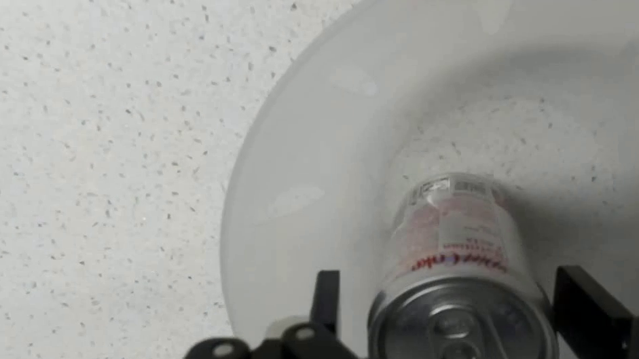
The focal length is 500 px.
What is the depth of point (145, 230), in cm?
26.6
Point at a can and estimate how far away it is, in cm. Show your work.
Position in the image: (462, 338)
Opposite edges: (375, 298), (535, 280)
Size in the image = √((535 − 375)² + (298 − 280)²) = 161 px
Real size ≈ 4.6 cm
Distance from the camera = focal length × real size ÷ size in the image = 500 × 4.6 ÷ 161 = 14.3 cm
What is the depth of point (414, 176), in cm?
23.2
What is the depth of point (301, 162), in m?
0.237
